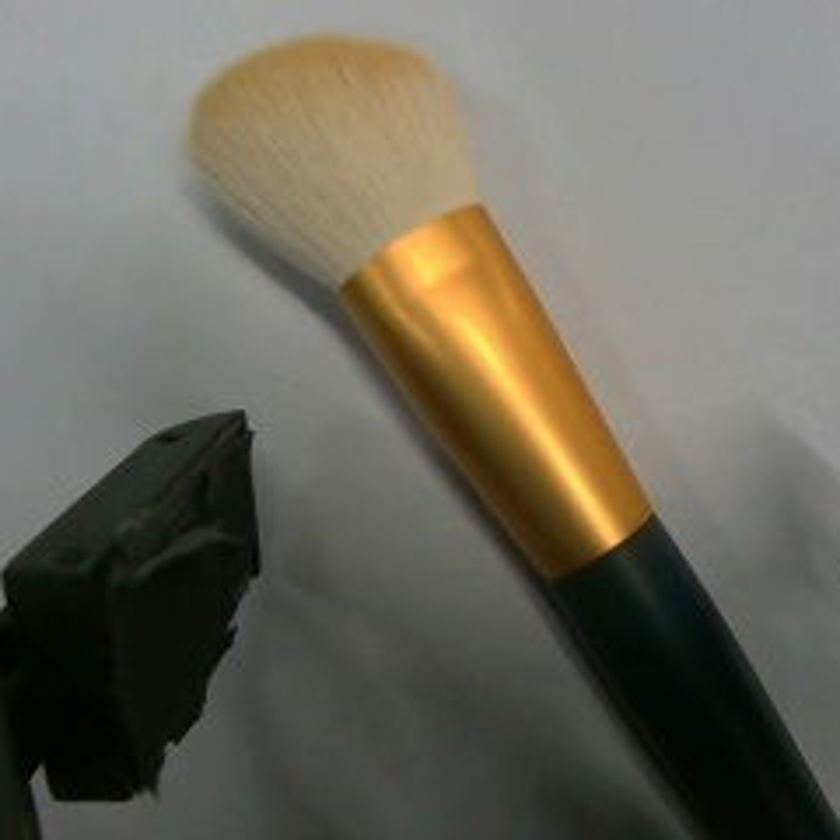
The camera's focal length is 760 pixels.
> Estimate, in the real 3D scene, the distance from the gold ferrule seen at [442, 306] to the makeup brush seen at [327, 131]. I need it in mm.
Approx. 27 millimeters.
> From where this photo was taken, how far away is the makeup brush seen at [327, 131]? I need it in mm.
Approx. 96 millimeters.
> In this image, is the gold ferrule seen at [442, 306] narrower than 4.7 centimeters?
Yes.
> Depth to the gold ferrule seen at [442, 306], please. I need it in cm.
Approx. 9.5 centimeters.
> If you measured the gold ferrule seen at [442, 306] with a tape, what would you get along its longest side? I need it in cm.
Approx. 4.6 centimeters.
